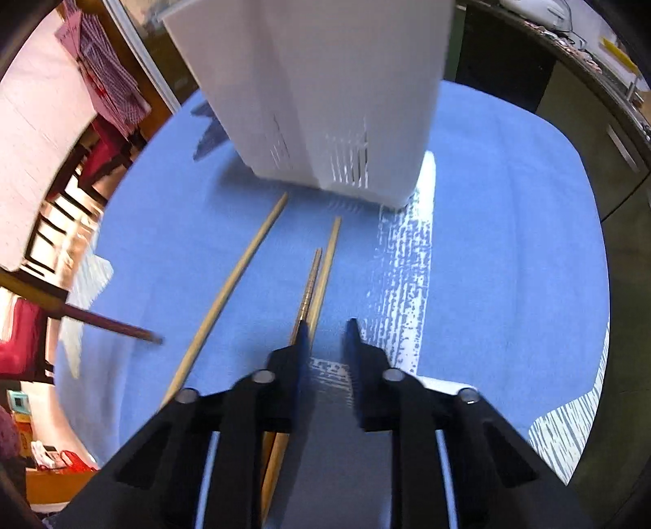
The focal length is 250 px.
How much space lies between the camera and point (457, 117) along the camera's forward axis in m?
0.201

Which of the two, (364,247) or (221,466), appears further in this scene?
(364,247)

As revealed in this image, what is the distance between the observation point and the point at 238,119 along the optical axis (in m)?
0.134

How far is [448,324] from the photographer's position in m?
0.140

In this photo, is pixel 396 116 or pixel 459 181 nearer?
pixel 396 116

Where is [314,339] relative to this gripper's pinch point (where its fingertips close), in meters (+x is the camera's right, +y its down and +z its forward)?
(-0.007, 0.007, 0.020)

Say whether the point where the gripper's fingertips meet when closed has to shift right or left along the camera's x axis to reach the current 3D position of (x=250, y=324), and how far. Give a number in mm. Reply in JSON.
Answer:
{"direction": "left", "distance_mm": 50}

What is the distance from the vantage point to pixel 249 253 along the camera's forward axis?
174mm

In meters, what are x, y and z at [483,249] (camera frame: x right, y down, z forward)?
(0.113, -0.014, 0.152)

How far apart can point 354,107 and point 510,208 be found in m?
0.154

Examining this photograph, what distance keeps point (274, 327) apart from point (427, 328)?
3.76 inches

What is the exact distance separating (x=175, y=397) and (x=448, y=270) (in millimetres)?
163

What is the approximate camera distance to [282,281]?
166 mm

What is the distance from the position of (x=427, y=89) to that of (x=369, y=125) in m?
0.036

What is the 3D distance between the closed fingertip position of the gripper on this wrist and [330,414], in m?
0.051

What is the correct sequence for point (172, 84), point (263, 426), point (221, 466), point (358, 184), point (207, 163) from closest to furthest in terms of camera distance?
1. point (221, 466)
2. point (263, 426)
3. point (358, 184)
4. point (207, 163)
5. point (172, 84)

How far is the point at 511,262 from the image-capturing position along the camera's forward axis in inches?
5.71

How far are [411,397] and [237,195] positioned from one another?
19.4 cm

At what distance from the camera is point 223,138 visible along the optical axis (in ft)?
0.770

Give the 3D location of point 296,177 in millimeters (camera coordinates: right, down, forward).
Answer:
(-20, -69, 179)

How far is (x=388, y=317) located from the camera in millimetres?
148

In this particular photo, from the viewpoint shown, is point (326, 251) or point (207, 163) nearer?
point (326, 251)

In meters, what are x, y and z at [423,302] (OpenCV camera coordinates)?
(0.062, 0.021, 0.147)

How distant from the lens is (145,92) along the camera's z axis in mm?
669

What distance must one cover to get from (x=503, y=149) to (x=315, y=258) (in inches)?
8.49

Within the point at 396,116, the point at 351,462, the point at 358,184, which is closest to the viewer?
the point at 396,116

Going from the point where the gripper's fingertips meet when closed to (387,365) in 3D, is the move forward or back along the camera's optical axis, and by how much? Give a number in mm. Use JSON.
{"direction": "back", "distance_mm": 40}
